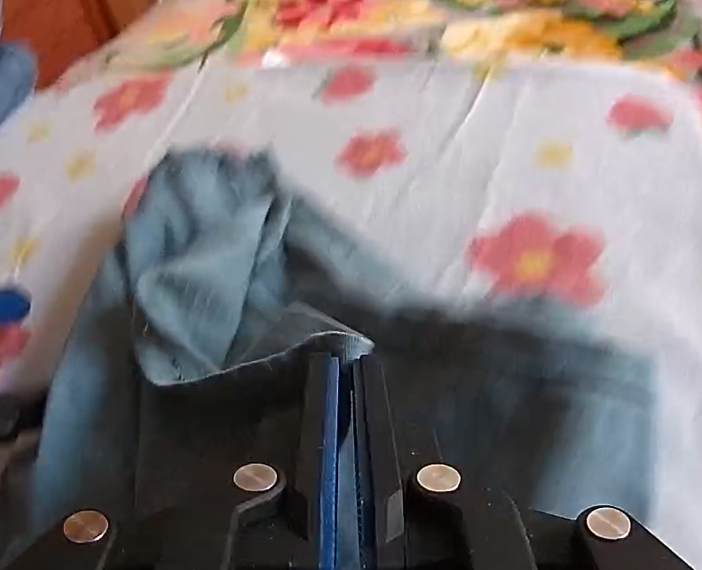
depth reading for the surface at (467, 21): 88 cm
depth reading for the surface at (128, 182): 31 cm
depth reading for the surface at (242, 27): 96 cm
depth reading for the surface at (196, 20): 101 cm
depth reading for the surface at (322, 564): 7 cm
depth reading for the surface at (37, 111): 39 cm
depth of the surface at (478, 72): 32 cm
